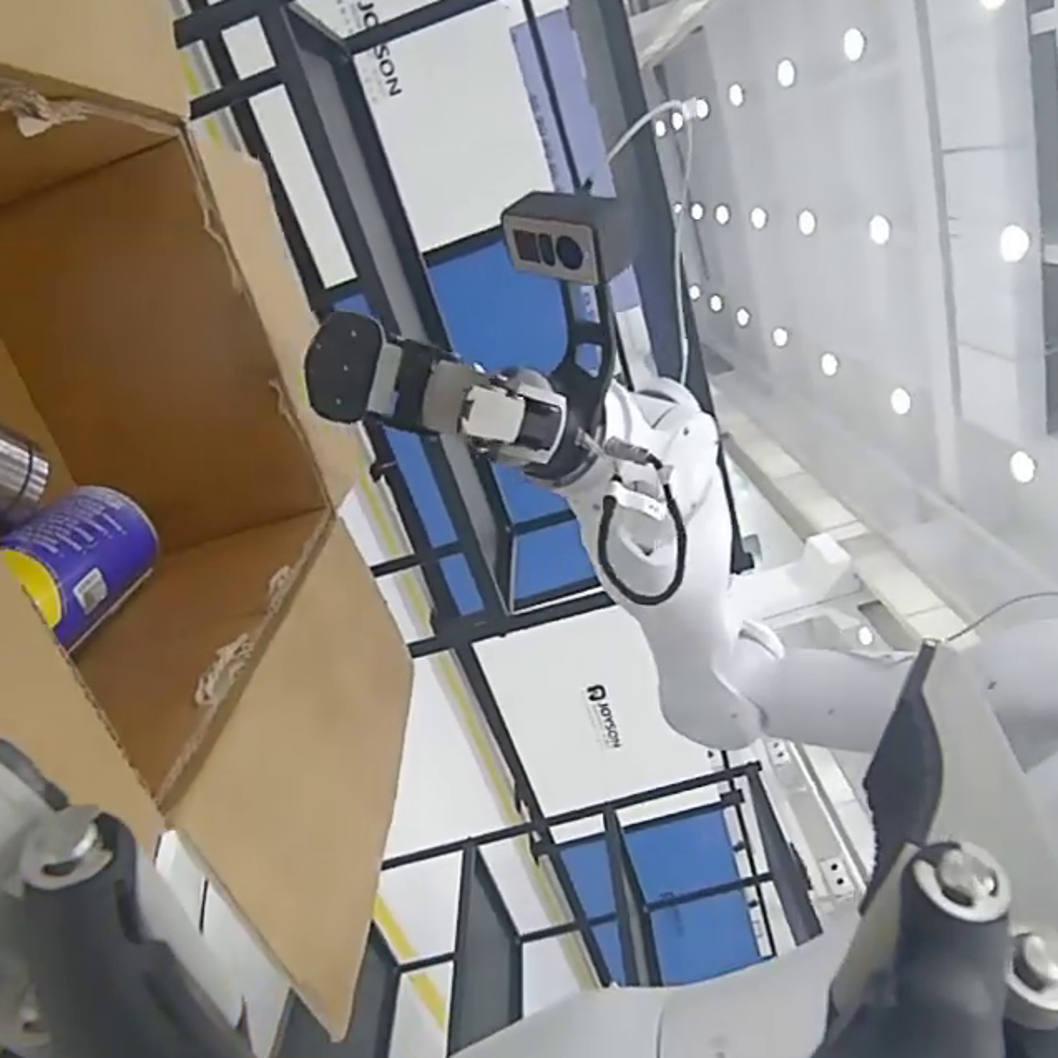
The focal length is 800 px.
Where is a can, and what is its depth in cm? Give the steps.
Position in the image: (85, 552)
Edges: (52, 503), (120, 605)
Size in the image = √((120 − 52)² + (605 − 503)²) = 123 px
Actual size ≈ 6.3 cm
Distance = focal length × actual size / size in the image = 800 × 6.3 / 123 = 41.0 cm
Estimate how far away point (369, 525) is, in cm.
334.8
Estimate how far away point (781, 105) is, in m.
6.050
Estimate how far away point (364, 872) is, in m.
0.366
